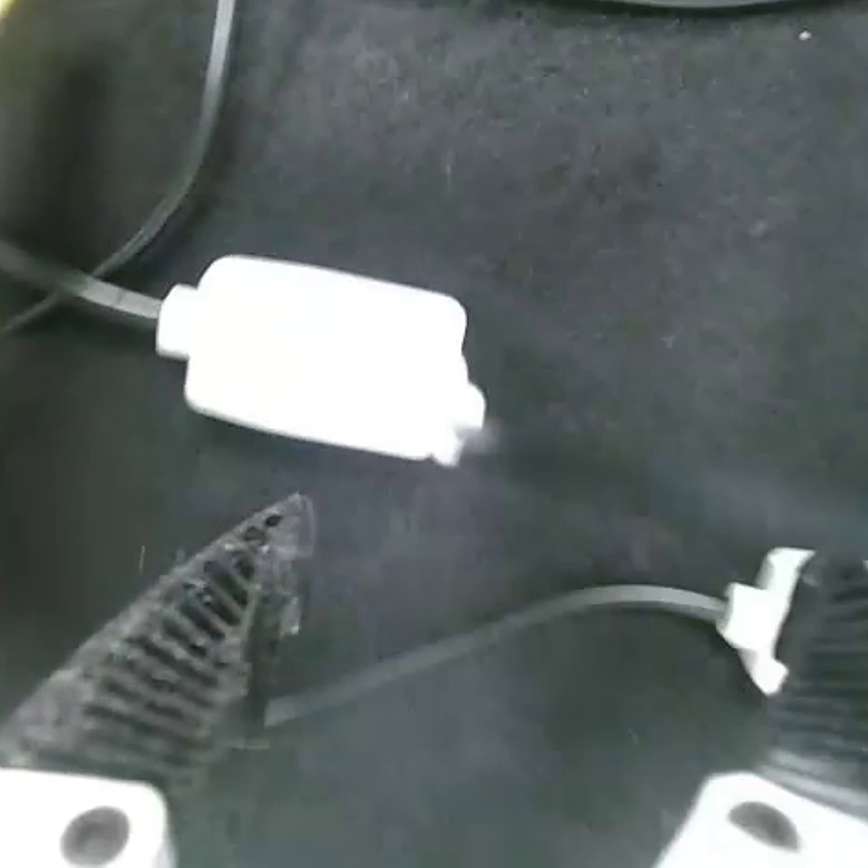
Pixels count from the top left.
**Question:** Along its longest axis, how long is the flat white plug at pixel (323, 356)? A rough figure will do. Reply in plain English.
**Answer:** Measured along its longest side, the flat white plug at pixel (323, 356) is about 63 millimeters.

**Question:** 50 millimeters wide hole, the flat white plug at pixel (323, 356) pass or not
**Answer:** yes

**Question:** Looking at this photo, what's the depth of the smaller plug at pixel (757, 610)? A rough figure will do. Reply in plain English.
**Answer:** The distance from the camera to the smaller plug at pixel (757, 610) is 168 millimeters.

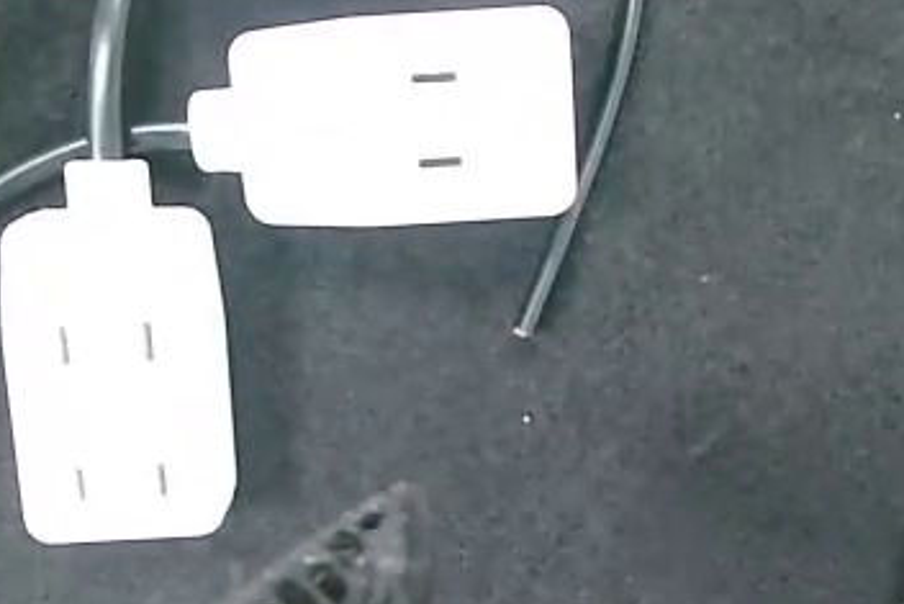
**Question:** Along its longest axis, how long is the white four-slot socket at pixel (116, 368)? A rough figure will do. Reply in plain English.
**Answer:** Measured along its longest side, the white four-slot socket at pixel (116, 368) is about 56 millimeters.

**Question:** 16 millimeters wide hole, the white two-slot socket at pixel (386, 116) pass or not
**Answer:** no

**Question:** Looking at this photo, what's the depth of the white four-slot socket at pixel (116, 368)? A rough figure will do. Reply in plain English.
**Answer:** The distance from the camera to the white four-slot socket at pixel (116, 368) is 171 millimeters.

